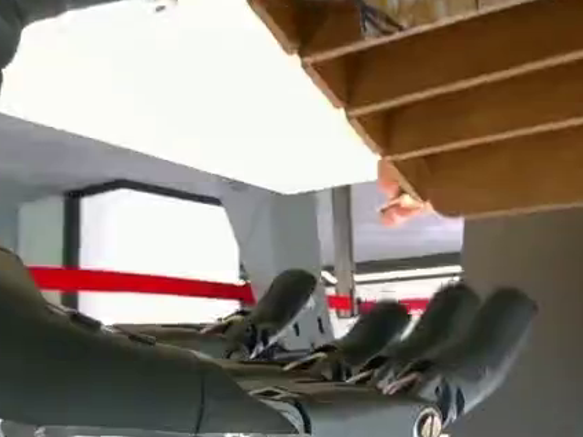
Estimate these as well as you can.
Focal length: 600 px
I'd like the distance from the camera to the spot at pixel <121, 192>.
369.7 centimetres

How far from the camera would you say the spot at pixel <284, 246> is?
165.4 centimetres

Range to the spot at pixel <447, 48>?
17.9 centimetres

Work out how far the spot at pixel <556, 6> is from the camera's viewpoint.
16.1 centimetres

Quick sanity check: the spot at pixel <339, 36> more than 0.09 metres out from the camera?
yes

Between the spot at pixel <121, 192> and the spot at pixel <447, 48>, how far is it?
366.3 centimetres

